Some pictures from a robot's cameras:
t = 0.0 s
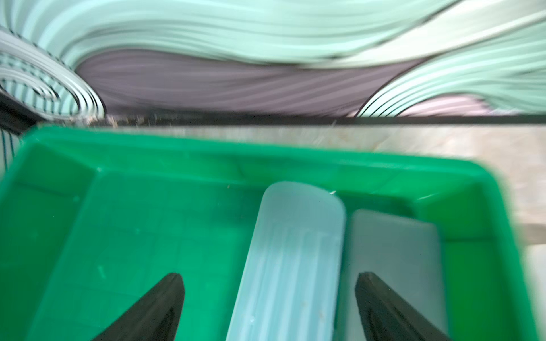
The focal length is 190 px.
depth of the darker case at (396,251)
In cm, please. about 15.8 cm
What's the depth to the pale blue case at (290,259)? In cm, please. about 16.6 cm
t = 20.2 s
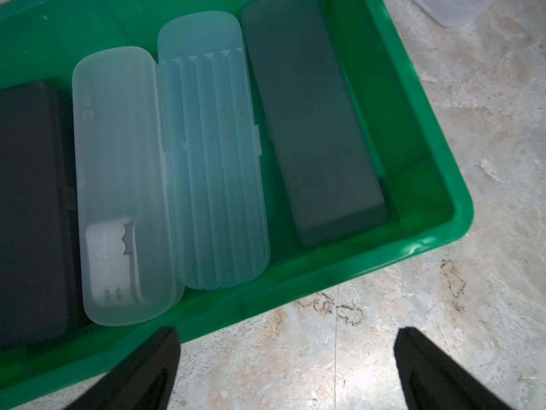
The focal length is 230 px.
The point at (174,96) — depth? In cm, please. about 20.0 cm
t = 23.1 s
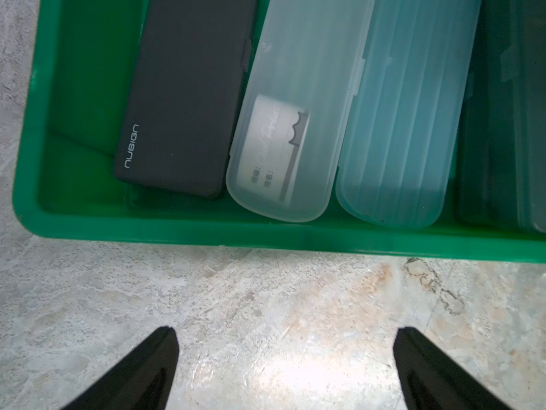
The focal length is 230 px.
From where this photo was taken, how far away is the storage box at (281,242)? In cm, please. about 11.7 cm
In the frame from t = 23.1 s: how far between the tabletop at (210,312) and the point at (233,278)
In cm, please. about 2.8 cm
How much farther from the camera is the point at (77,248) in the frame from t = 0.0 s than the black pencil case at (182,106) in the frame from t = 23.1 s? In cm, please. 3.3 cm
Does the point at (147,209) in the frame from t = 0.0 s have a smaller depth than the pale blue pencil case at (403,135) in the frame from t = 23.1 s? no
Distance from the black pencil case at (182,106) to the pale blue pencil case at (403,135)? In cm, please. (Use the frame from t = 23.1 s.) about 15.2 cm
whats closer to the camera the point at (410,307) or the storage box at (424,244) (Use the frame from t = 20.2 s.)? the storage box at (424,244)
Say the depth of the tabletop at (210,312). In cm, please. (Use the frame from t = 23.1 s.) about 17.2 cm
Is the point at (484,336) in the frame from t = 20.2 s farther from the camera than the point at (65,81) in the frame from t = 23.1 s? yes
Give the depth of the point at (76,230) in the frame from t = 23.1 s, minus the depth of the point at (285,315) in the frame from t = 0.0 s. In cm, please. -3.7 cm
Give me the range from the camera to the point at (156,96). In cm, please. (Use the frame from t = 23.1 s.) about 15.6 cm
